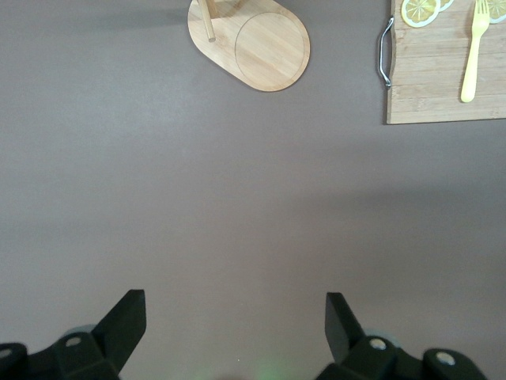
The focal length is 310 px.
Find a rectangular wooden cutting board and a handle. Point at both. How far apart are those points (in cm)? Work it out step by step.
Rectangular wooden cutting board: pixel (429, 55), depth ≈ 51.5 cm
Handle: pixel (468, 93), depth ≈ 52.3 cm
Offset in the image plane ≈ 9.4 cm
Depth offset = 52.3 − 51.5 = 0.8 cm
Straight-line distance = √(offset in the image plane² + depth offset²) = √(9.4² + 0.8²) = 9.4 cm
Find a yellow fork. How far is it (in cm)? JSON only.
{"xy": [482, 13], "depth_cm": 49.4}
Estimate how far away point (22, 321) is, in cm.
64.6
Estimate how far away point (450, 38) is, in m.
0.510
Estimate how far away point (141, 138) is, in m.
0.563
